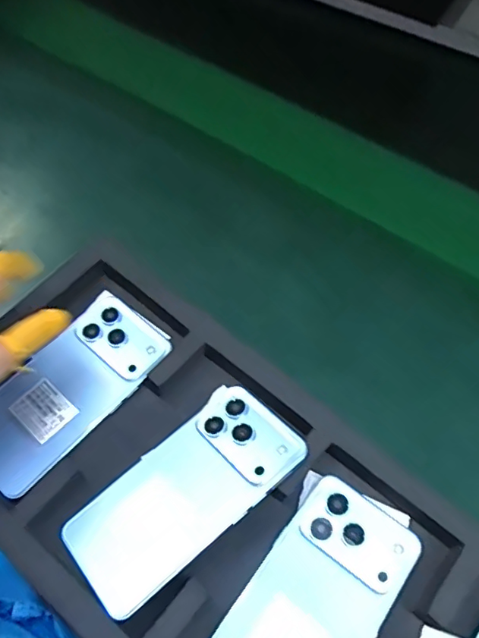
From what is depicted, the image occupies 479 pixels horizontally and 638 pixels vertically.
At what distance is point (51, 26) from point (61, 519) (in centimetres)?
66.1

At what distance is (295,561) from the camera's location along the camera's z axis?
1.096 feet

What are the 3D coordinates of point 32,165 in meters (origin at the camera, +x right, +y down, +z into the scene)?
(-0.207, -0.152, 0.499)

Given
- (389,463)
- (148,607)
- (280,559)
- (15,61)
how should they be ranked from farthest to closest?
1. (15,61)
2. (389,463)
3. (280,559)
4. (148,607)

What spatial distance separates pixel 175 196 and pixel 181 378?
0.645 feet

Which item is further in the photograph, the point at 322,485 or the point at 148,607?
the point at 322,485

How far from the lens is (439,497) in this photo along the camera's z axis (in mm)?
362

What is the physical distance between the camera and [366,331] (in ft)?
1.491

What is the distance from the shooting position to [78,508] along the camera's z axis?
0.332 m

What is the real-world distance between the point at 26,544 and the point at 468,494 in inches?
11.78

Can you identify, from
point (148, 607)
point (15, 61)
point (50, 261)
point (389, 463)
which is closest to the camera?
point (148, 607)

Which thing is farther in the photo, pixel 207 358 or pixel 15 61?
pixel 15 61

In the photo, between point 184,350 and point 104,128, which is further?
point 104,128

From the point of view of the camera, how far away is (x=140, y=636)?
28.8 centimetres

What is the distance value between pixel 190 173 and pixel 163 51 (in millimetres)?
335

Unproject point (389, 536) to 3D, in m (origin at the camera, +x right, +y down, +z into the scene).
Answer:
(0.096, 0.144, 0.343)

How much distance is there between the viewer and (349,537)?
0.342 meters

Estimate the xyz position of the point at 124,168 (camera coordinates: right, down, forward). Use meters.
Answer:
(-0.113, -0.145, 0.496)

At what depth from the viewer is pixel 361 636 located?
315mm

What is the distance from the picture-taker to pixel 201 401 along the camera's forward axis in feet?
1.254

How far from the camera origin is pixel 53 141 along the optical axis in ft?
1.657

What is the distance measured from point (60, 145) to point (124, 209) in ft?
0.319

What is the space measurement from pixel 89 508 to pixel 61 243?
10.30 inches
